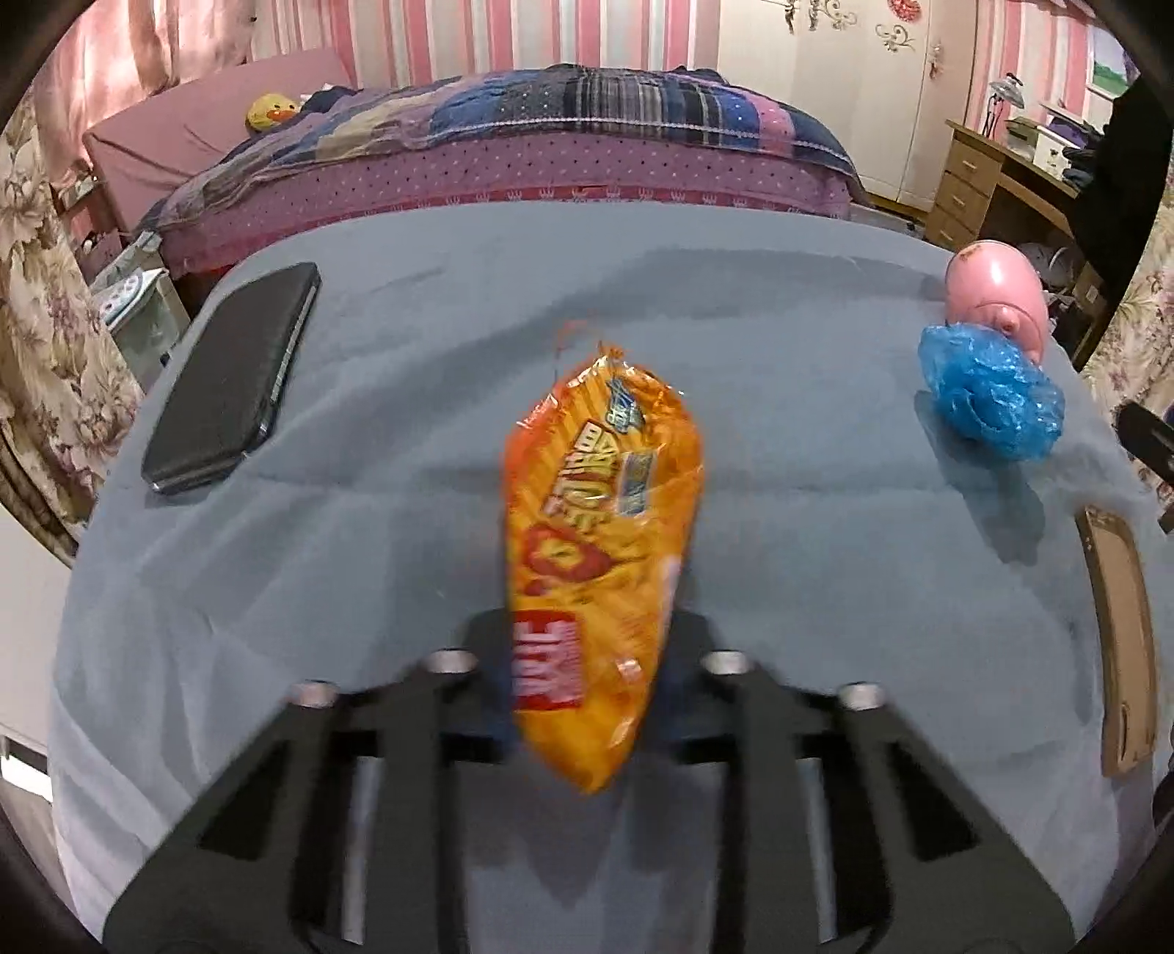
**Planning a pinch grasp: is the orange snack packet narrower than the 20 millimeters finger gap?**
Nope

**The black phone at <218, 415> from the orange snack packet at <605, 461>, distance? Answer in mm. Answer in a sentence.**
The estimated distance from the orange snack packet at <605, 461> to the black phone at <218, 415> is 171 millimeters.

